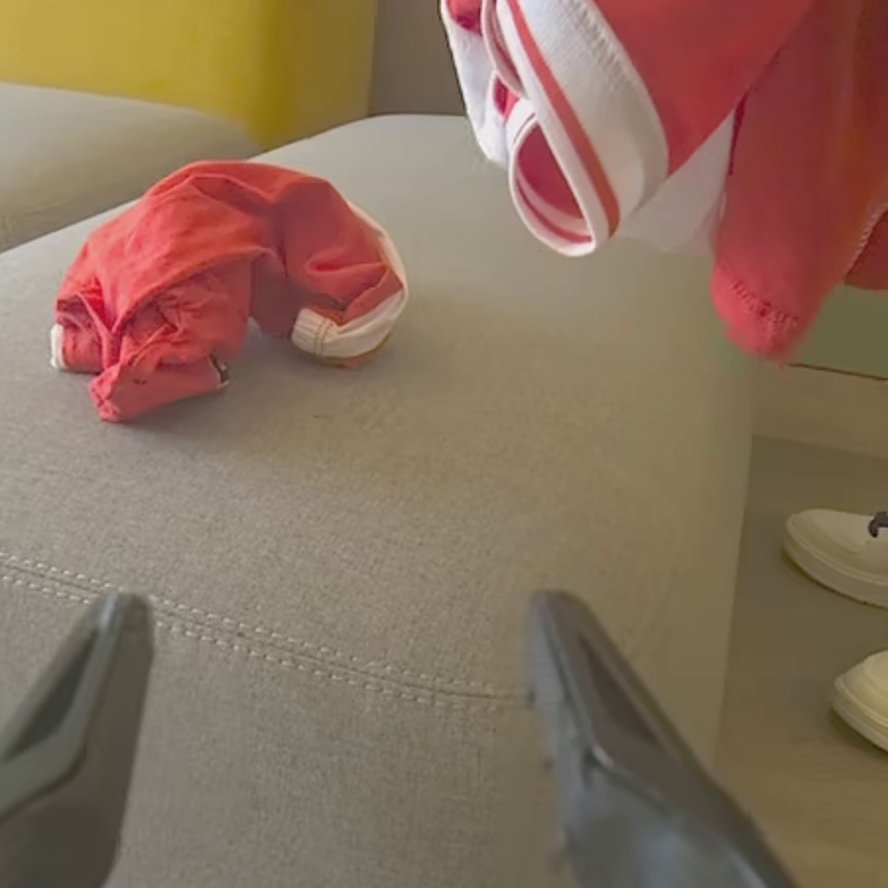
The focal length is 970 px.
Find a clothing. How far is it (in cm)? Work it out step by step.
Pixel: (243, 243)
Edges: (57, 319), (385, 235)
Span in pixels = √((385 - 57)² + (319 - 235)²) = 339 px
True span ≈ 16.8 cm
Distance = focal length × true span / span in pixels = 970 × 16.8 / 339 = 48.1 cm
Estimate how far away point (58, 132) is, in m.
1.026
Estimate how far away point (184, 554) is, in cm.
40.1
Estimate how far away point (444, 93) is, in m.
1.410
